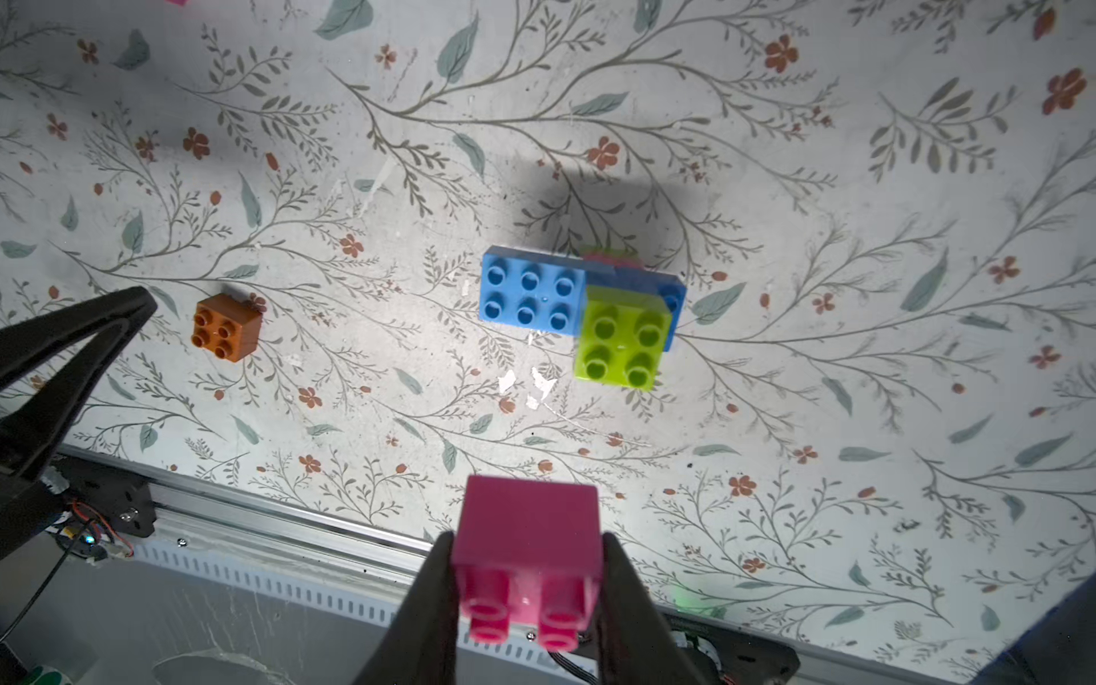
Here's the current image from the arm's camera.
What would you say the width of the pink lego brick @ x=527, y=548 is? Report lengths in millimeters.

About 32 mm

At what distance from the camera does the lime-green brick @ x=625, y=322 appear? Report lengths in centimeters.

About 14.3 cm

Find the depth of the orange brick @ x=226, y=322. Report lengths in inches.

About 10.0 in

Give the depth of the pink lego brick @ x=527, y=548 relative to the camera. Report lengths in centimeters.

About 8.3 cm

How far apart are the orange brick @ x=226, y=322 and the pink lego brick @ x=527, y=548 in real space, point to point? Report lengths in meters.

About 0.271 m

